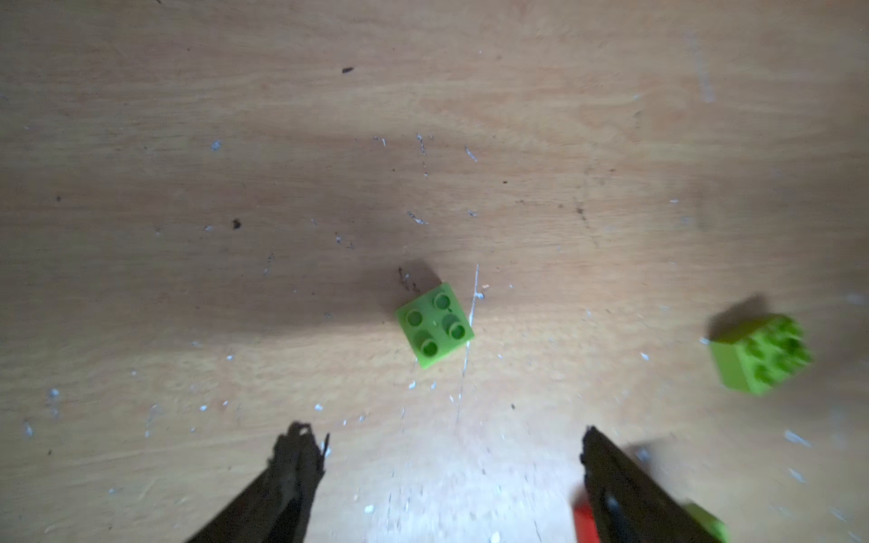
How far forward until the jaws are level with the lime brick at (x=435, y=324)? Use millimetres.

67 millimetres

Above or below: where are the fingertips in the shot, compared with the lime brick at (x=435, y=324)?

below

